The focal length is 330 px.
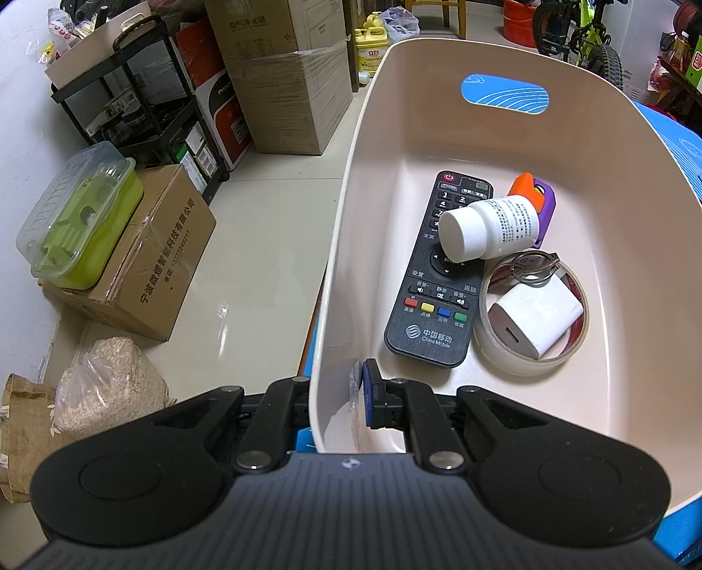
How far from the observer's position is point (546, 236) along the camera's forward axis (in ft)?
0.78

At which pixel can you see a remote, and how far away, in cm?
(432,303), 19.3 cm

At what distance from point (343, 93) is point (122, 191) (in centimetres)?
80.2

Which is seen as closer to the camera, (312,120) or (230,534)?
(230,534)

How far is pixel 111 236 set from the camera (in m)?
0.57

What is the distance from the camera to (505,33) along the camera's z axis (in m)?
1.48

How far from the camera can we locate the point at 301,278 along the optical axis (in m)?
0.78

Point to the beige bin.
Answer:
(334, 263)

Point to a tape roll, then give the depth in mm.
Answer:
(519, 365), 177 mm

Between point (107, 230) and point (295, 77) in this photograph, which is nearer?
point (107, 230)

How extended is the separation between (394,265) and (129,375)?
0.62 m

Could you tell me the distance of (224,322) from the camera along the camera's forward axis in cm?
73.5

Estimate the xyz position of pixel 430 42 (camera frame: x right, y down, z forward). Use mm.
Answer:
(60, -191, 198)

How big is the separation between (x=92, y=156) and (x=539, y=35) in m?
1.35

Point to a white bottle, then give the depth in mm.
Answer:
(487, 230), 181 mm

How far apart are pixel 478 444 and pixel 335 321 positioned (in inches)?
2.31

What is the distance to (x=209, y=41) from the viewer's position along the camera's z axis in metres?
0.66

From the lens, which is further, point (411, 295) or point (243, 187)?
point (243, 187)

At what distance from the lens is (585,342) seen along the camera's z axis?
19.1cm

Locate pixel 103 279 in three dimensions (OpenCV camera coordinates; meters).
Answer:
(-0.530, -0.018, 0.549)

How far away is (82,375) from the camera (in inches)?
19.68
